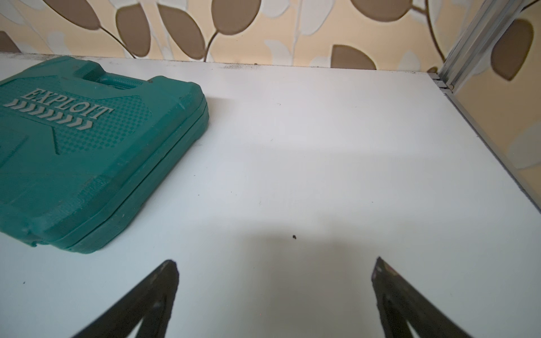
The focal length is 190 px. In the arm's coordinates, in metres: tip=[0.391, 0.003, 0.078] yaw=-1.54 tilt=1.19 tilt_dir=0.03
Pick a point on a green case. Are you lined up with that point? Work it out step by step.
Green case: at (73, 147)
Where the gripper would land, going straight down: (275, 298)
Offset right in the image ≈ -0.180 m
Offset up in the image ≈ 0.096 m
Image right, in the arm's axes = (cos(yaw), sin(yaw)) = (cos(-1.54), sin(-1.54)) = (0.031, -1.000)
Image up, in the arm's axes = (-sin(yaw), cos(yaw)) = (1.000, 0.031)
Move = offset right * image right + offset up * image up = -0.180 * (0.031, -1.000) + 0.096 * (1.000, 0.031) = (0.090, 0.183) m
Goal = tip + move = (0.391, 0.003) + (0.090, 0.183) = (0.481, 0.186) m
Length of the move = sqrt(0.090^2 + 0.183^2) = 0.204 m
Lined up (within 0.02 m)? 0.204 >= 0.02, so no
